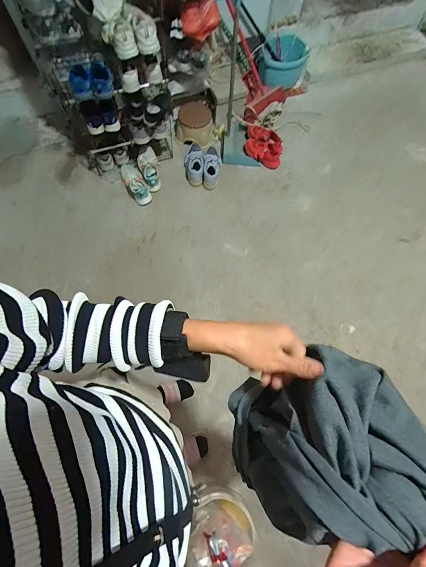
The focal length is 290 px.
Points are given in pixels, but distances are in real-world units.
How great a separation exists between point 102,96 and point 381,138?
1.722 metres

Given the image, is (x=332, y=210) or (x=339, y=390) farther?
(x=332, y=210)

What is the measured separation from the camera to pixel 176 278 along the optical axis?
5.015ft

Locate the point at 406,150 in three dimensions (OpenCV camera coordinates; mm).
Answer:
(1248, -860, 1911)

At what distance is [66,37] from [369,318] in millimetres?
1925

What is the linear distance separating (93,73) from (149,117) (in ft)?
0.936

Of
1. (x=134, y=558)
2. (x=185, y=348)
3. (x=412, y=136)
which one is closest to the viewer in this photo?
(x=134, y=558)

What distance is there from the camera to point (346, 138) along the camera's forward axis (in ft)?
6.122

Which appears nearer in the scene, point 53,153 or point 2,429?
point 2,429

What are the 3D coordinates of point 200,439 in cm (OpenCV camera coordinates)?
(-5.6, 67.3, 120.8)

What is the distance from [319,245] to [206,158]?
31.75 inches

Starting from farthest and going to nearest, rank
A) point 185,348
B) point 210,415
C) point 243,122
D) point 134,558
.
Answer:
point 243,122
point 210,415
point 185,348
point 134,558

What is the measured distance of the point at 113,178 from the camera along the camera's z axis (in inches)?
66.69

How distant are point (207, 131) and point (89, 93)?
2.229ft

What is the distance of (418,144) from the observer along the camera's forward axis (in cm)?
193.1

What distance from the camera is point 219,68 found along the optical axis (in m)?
1.767

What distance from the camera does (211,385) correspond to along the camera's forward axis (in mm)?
1267

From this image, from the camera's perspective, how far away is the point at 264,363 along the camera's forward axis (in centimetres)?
31.8

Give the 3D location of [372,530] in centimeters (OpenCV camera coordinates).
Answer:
(13.7, 21.2, 24.4)

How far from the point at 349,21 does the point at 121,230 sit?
2184 mm

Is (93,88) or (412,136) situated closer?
(93,88)

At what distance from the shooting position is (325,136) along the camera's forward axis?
1.861 metres

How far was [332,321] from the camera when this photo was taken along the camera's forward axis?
1.430 meters
